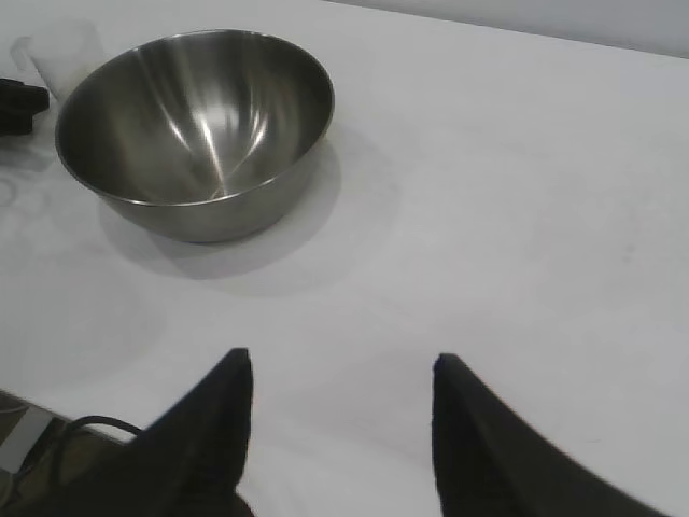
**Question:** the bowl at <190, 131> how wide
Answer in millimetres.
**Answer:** 152 millimetres

